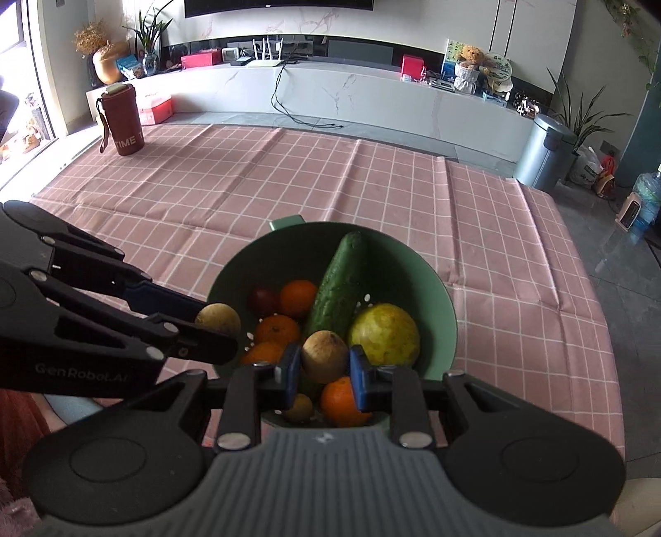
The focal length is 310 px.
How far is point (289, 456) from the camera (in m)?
0.052
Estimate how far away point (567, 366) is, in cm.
28.0
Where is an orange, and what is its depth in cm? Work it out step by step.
Position in the image: (297, 295)
Edge pixels: (290, 316), (302, 280)
Size in pixels = √((302 − 290)² + (316 − 280)²) = 38 px
Physical size ≈ 3.6 cm
Depth = focal length × physical size / size in pixels = 310 × 3.6 / 38 = 29.4 cm
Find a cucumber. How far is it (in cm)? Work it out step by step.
Position in the image: (341, 291)
Edge pixels: (322, 280), (361, 297)
Size in pixels = √((361 − 322)² + (297 − 280)²) = 43 px
Physical size ≈ 3.8 cm
Depth = focal length × physical size / size in pixels = 310 × 3.8 / 43 = 27.4 cm
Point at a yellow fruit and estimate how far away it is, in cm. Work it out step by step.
Position in the image: (386, 332)
Edge pixels: (348, 334), (419, 334)
Size in pixels = 419 − 348 = 71 px
Physical size ≈ 5.9 cm
Depth = focal length × physical size / size in pixels = 310 × 5.9 / 71 = 25.8 cm
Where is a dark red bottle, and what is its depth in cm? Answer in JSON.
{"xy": [120, 120], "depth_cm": 48.4}
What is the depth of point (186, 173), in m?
0.488
